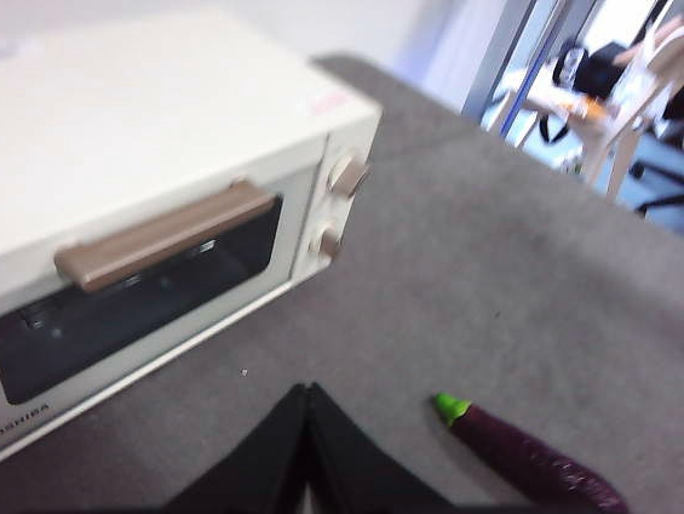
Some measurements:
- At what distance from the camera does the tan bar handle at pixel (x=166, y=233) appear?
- I'd estimate 0.309 metres.
